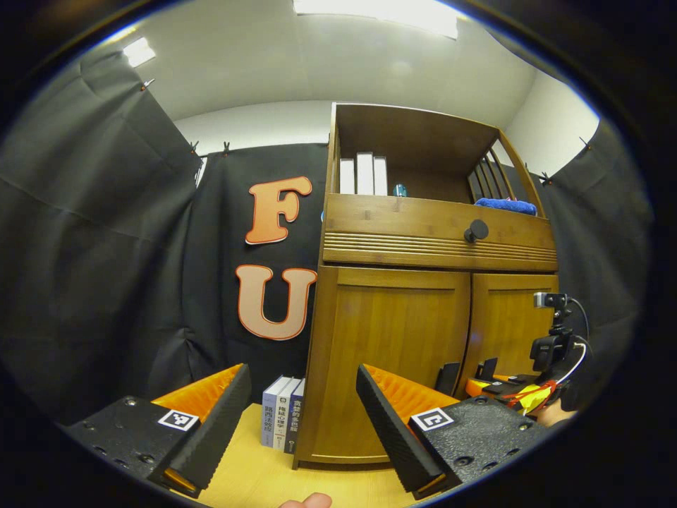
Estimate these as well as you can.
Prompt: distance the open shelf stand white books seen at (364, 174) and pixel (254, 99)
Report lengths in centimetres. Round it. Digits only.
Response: 193

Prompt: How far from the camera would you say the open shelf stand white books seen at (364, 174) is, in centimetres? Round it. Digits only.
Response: 54

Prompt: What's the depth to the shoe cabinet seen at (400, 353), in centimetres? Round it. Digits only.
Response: 34

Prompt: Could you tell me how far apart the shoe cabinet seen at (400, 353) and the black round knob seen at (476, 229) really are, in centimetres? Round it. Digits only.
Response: 28

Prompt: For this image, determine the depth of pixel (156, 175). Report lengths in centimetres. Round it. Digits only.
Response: 61

